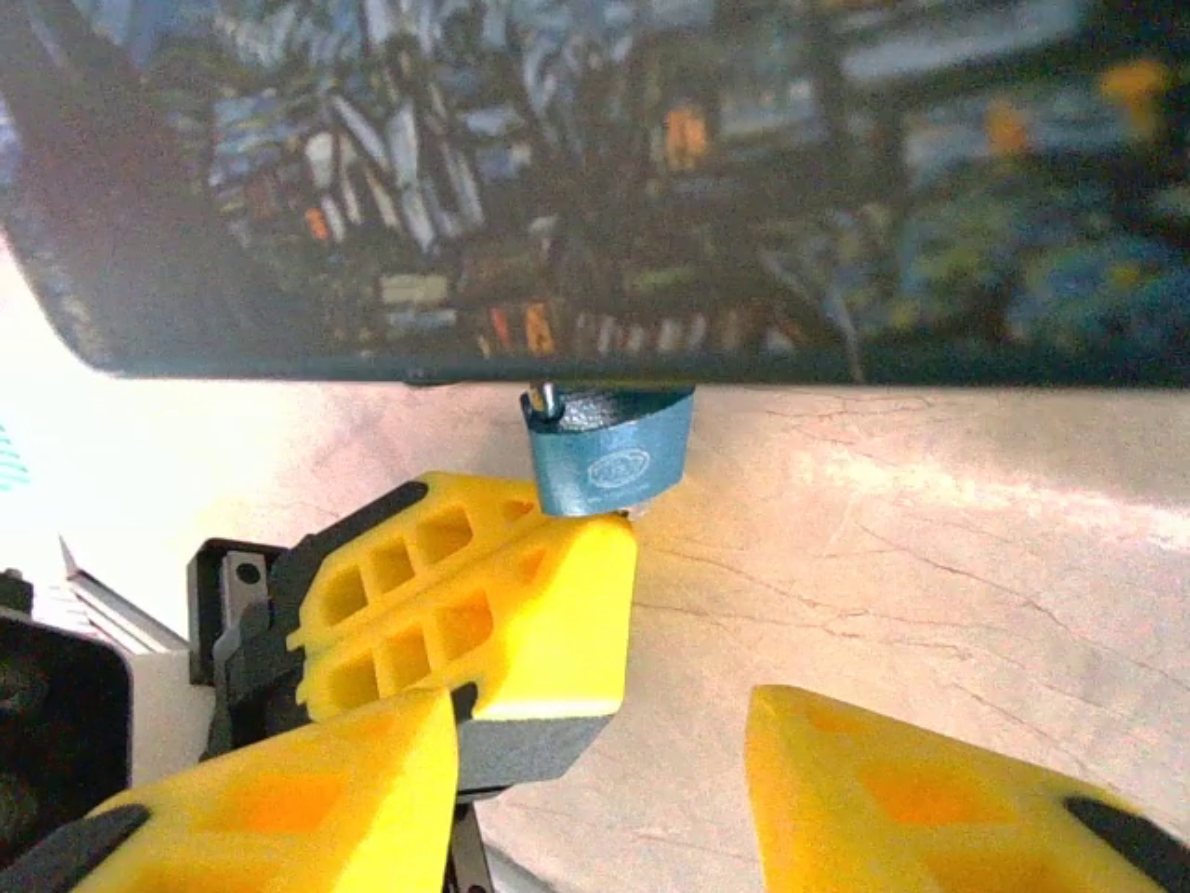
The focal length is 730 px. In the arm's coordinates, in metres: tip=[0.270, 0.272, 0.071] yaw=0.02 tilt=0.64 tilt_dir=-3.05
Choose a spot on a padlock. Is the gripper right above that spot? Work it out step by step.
Padlock: pixel (605, 456)
Going straight down, the gripper lands at: (791, 508)
Gap right in the image ≈ -0.018 m
Gap up in the image ≈ 0.021 m
Image right, in the arm's axes = (cos(yaw), sin(yaw)) = (cos(0.02), sin(0.02)) = (1.000, 0.020)
Image up, in the arm's axes = (-sin(yaw), cos(yaw)) = (-0.020, 1.000)
Move = gap right * image right + gap up * image up = -0.018 * (1.000, 0.020) + 0.021 * (-0.020, 1.000) = (-0.018, 0.021) m
Goal = tip + move = (0.270, 0.272) + (-0.018, 0.021) = (0.252, 0.293) m
Length of the move = sqrt((-0.018)^2 + 0.021^2) = 0.028 m
Lined up (within 0.02 m)? 0.028 >= 0.02, so no
